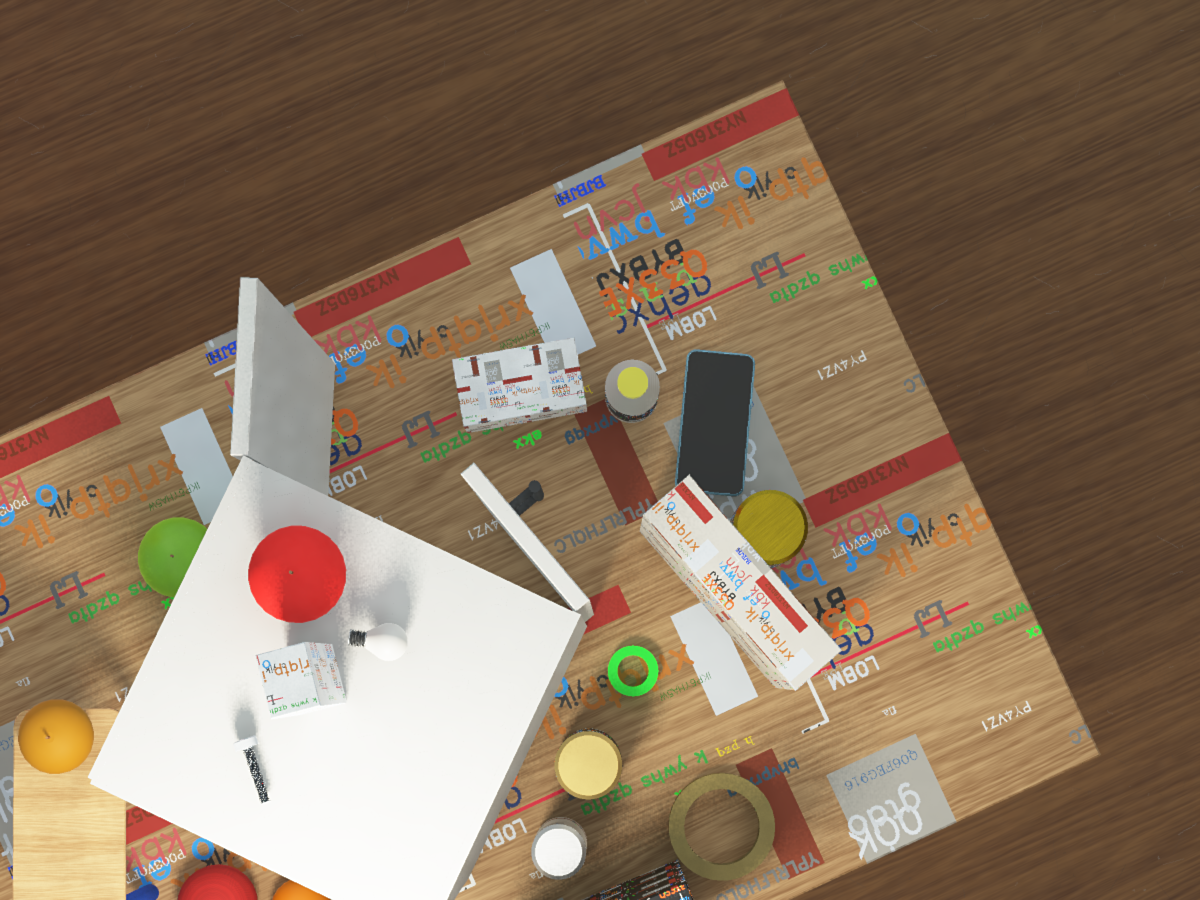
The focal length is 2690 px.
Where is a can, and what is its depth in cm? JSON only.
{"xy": [588, 764], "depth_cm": 261.0}
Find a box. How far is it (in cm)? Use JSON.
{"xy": [519, 385], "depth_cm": 268.7}
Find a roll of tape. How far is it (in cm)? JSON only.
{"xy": [760, 841], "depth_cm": 270.1}
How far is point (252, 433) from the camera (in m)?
2.163
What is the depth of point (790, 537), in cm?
263.9
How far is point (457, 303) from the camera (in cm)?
277.0
